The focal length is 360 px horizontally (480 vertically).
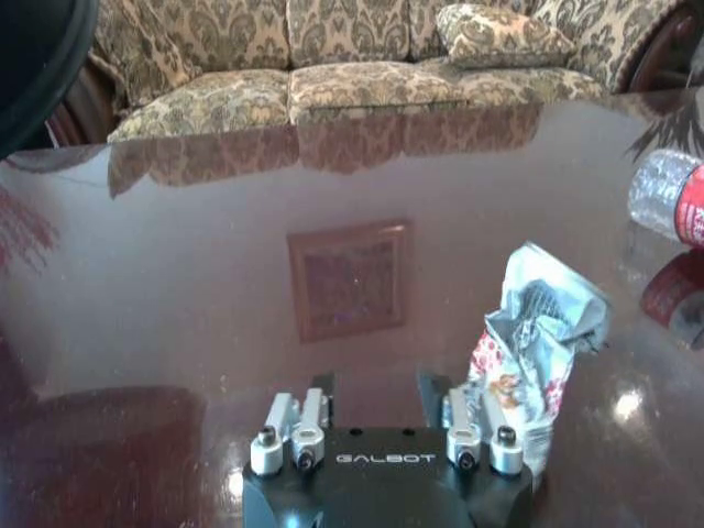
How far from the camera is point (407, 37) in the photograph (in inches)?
62.38

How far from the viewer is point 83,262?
383 millimetres

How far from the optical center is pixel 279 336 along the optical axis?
29.6 cm

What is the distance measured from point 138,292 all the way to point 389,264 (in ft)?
0.815

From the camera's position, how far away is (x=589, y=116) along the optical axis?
715 mm

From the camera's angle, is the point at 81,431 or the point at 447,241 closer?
the point at 81,431

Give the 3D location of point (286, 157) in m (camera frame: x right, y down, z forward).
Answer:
(-0.115, -0.142, 0.606)

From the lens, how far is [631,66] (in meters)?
1.164

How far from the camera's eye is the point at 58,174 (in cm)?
57.8

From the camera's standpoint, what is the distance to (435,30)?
1574 mm

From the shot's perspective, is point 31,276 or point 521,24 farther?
point 521,24

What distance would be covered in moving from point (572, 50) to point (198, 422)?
150.5 centimetres

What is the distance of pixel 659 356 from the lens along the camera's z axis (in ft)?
0.886

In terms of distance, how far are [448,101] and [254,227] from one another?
86.6 centimetres

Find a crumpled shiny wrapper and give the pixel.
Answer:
[534,330]

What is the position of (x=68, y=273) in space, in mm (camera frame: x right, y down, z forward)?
(-298, 4, 370)

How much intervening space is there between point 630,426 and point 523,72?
4.086 ft
